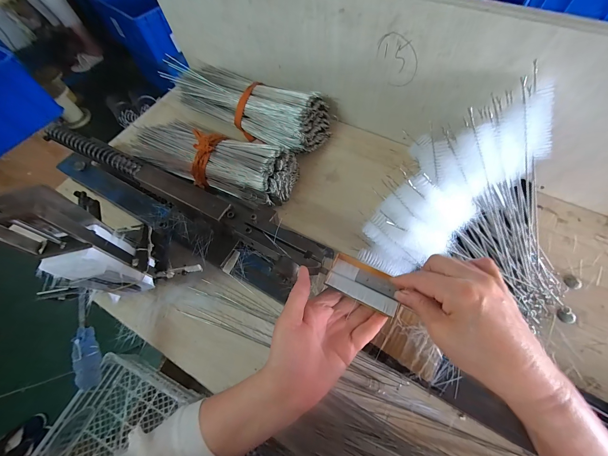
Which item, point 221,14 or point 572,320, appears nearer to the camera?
point 572,320

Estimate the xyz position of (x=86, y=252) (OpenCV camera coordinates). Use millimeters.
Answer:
(-239, 27, 289)

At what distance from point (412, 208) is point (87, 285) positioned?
0.457m

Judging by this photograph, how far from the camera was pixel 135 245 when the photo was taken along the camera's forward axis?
1.208ft

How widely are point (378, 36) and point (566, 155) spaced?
0.380 meters

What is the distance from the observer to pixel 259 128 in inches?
23.56

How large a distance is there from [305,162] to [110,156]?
35.7 cm

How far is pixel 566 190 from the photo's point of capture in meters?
0.503

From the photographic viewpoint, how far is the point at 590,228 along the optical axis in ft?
1.603

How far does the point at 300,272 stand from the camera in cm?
27.8

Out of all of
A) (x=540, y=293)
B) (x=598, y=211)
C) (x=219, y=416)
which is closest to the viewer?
(x=219, y=416)

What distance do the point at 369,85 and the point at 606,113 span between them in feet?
1.176

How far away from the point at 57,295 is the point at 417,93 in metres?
0.698

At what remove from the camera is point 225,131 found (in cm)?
76.2

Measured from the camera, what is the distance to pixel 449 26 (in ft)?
1.239

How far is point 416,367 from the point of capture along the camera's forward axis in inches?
13.89

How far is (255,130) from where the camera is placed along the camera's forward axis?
60.6cm

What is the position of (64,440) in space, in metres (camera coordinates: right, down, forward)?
(-0.619, 0.549, 0.677)

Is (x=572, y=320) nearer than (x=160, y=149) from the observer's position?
Yes

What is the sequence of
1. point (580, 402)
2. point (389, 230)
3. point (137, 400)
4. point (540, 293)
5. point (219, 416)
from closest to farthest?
point (580, 402) < point (219, 416) < point (389, 230) < point (540, 293) < point (137, 400)

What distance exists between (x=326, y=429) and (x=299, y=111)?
0.555 meters

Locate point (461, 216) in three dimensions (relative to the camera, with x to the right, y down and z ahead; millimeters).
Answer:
(217, -15, 361)
